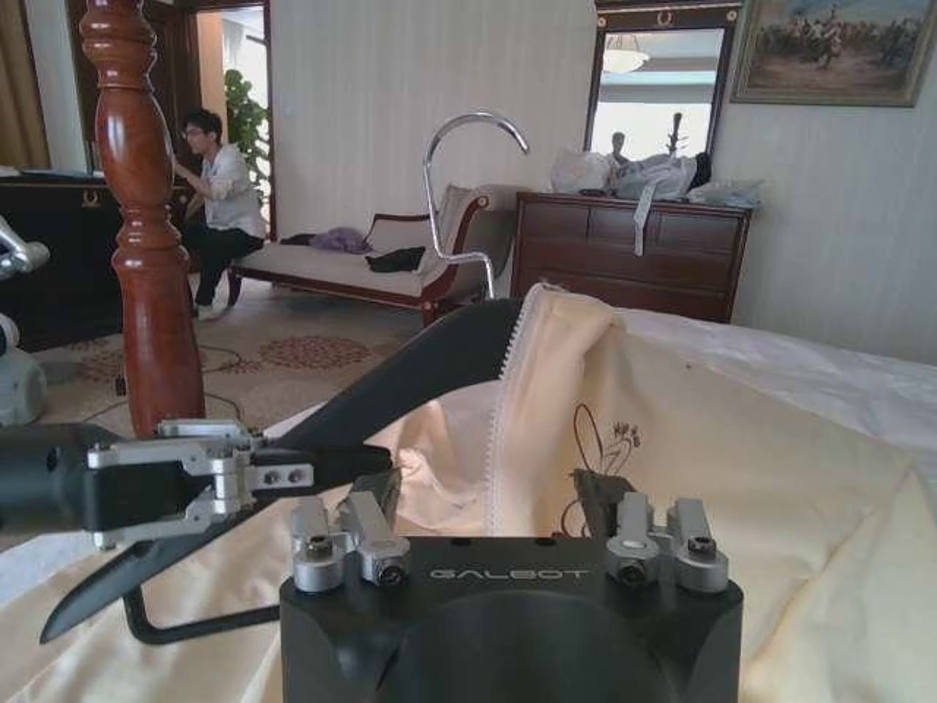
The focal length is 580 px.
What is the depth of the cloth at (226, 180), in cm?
348.7
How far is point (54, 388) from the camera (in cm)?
236.3
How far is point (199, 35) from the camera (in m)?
4.42
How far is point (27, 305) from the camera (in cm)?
270.2
